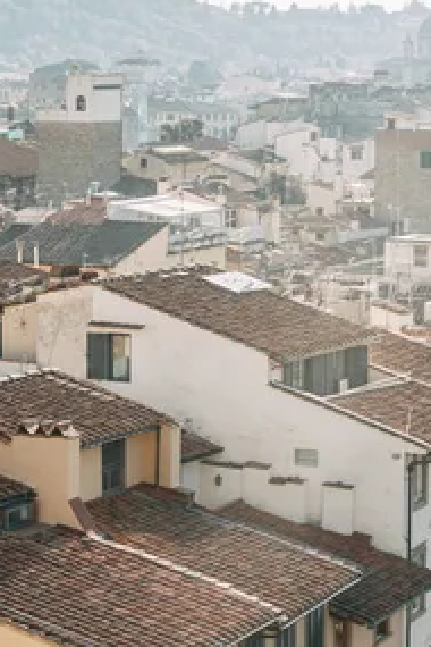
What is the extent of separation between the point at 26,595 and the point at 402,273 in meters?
47.2

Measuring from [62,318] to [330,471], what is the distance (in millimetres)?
4837

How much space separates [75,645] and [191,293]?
14.4m

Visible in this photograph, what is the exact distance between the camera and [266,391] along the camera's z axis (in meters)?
38.1

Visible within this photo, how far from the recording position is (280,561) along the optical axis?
32.8 meters

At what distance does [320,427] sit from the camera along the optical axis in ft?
125

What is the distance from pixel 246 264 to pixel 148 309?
3778cm

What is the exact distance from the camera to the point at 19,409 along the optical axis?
3244cm

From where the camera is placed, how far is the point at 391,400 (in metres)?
40.1

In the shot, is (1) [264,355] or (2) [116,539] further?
(1) [264,355]

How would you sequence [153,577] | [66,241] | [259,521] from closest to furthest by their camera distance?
1. [153,577]
2. [259,521]
3. [66,241]

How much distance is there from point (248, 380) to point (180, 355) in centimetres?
120

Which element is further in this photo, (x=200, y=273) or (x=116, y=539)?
(x=200, y=273)

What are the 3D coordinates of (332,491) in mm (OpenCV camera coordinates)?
(1787, 2567, 37757)

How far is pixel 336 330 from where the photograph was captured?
40893mm

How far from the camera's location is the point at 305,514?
125 ft

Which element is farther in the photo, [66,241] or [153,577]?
[66,241]

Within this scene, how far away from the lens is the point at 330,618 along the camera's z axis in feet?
113

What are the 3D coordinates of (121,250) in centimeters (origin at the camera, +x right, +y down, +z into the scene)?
(-263, -203, 6915)

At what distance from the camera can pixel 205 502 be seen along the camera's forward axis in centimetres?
3794

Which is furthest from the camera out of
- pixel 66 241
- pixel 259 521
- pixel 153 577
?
pixel 66 241

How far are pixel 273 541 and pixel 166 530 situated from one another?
70.2 inches

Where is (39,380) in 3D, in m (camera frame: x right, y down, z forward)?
(-2.44, 0.79, 34.24)
